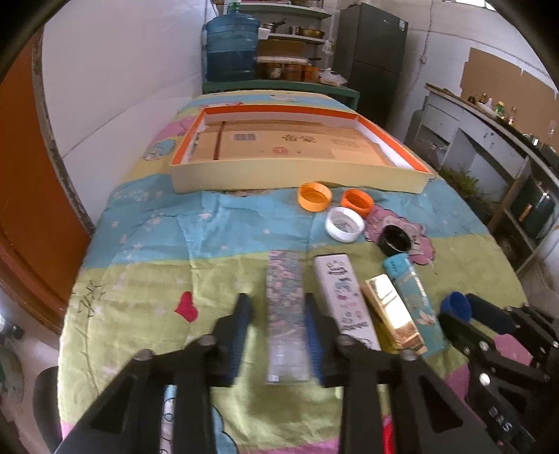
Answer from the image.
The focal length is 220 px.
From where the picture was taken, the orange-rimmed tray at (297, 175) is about 0.197 m away.
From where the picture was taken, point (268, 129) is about 0.313 m away.
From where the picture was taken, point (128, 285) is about 0.123 m away.
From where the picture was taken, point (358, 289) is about 0.127 m away.
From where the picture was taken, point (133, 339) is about 0.099 m away.
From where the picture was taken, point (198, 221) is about 0.167 m away.
